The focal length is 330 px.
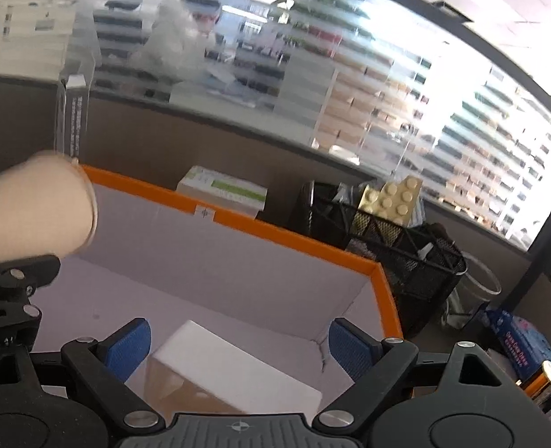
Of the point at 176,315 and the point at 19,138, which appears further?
the point at 19,138

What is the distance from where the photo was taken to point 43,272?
0.136 m

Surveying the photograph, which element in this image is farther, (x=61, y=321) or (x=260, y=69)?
(x=260, y=69)

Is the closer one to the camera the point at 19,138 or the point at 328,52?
the point at 328,52

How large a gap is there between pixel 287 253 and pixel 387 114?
209 mm

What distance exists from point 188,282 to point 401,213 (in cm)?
25.2

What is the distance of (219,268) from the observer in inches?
10.26

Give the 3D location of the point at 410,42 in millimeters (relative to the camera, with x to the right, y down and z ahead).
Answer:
(153, -198, 302)

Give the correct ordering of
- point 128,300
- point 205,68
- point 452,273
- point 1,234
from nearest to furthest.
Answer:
point 1,234 < point 128,300 < point 452,273 < point 205,68

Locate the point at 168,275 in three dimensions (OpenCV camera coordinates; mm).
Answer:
(-90, 43, 269)

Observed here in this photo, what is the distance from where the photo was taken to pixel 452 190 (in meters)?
0.381

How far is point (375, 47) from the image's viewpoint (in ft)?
1.014

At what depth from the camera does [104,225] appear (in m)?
0.252

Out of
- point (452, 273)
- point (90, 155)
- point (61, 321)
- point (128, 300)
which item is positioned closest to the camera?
point (61, 321)

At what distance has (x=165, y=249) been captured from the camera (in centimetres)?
25.7

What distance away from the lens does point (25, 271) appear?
12.2cm

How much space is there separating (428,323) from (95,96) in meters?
0.506

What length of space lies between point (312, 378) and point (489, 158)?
13.40 inches

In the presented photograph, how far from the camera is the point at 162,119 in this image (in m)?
0.349

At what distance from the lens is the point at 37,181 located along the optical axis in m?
0.141

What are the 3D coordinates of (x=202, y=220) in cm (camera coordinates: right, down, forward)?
(-5.4, -0.3, 24.4)

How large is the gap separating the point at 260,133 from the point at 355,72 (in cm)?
12.6

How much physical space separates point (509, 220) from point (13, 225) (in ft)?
1.773
